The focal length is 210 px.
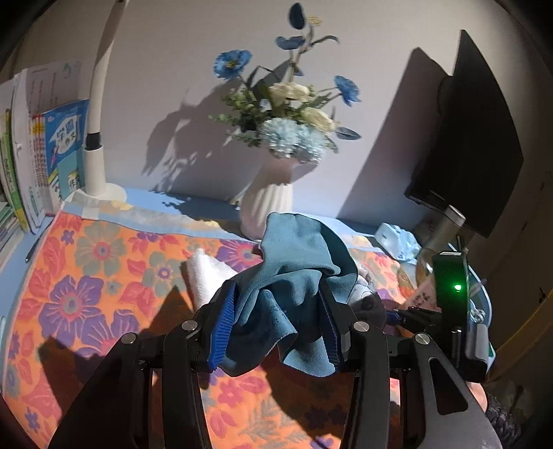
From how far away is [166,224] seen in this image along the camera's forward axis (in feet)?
1.099

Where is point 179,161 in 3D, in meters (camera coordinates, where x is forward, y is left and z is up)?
(0.395, 0.197, 0.145)

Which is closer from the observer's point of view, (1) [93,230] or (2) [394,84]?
(1) [93,230]

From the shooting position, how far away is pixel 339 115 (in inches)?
15.40

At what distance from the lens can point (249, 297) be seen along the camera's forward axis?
0.348 ft

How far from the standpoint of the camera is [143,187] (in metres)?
0.406

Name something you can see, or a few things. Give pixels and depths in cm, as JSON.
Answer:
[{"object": "bunched blue cloth", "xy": [297, 272], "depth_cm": 11.3}]

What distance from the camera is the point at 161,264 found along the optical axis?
268 mm

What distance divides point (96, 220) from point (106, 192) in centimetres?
10.5

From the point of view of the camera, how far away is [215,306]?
86 mm

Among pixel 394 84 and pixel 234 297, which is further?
pixel 394 84

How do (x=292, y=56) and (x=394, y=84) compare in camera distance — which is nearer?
(x=292, y=56)

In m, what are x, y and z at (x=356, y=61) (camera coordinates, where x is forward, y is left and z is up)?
(0.314, -0.172, 0.352)

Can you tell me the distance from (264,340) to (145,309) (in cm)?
19.0

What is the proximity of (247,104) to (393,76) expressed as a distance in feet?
1.174

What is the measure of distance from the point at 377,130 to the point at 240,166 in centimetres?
33.4

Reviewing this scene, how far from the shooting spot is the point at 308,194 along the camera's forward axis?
19.93 inches

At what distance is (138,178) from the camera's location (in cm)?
38.9
